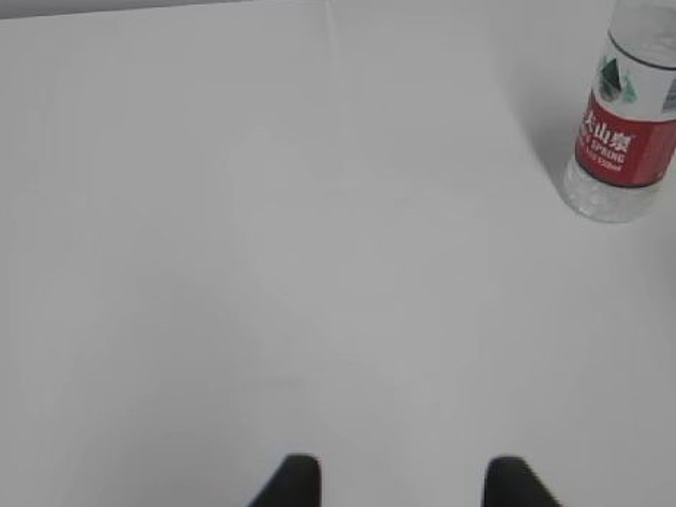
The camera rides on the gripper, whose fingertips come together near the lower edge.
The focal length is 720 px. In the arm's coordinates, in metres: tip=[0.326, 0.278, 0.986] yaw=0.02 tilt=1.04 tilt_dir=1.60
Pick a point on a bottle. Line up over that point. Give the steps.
Bottle: pixel (641, 116)
Going straight down, the gripper lands: below the picture
Gap right in the picture ≈ 0.135 m
Gap up in the picture ≈ 0.288 m
Picture right, in the arm's axes = (cos(yaw), sin(yaw)) = (cos(0.02), sin(0.02)) = (1.000, 0.020)
Picture up, in the arm's axes = (-sin(yaw), cos(yaw)) = (-0.020, 1.000)
Move = gap right × picture right + gap up × picture up = 0.135 × (1.000, 0.020) + 0.288 × (-0.020, 1.000) = (0.129, 0.291) m
Goal = tip + move = (0.326, 0.278) + (0.129, 0.291) = (0.455, 0.569) m
Length of the move = √(0.129² + 0.291²) = 0.318 m
Lined up to begin with (within 0.02 m)? 0.318 ≥ 0.02, so no
